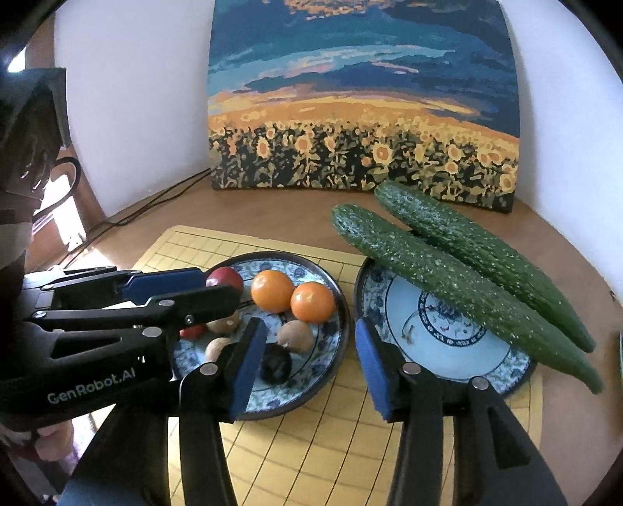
the point at [250, 118]-the point at [319, 292] closer to camera: the point at [319, 292]
far object the fruit plate at [339, 308] vs the point at [343, 288]: the point at [343, 288]
Euclidean the fruit plate at [339, 308]–the point at [343, 288]: 33 millimetres
real distance the point at [416, 315] to the point at [319, 292]: 82 millimetres
extra camera distance the point at [314, 62] compared to the point at [202, 372]: 179 millimetres
true distance the point at [314, 62] to the point at [202, 372]: 365 millimetres
3D dist the point at [432, 161] to the point at [250, 118]: 270 millimetres
viewer distance to the point at [432, 161]: 277 millimetres
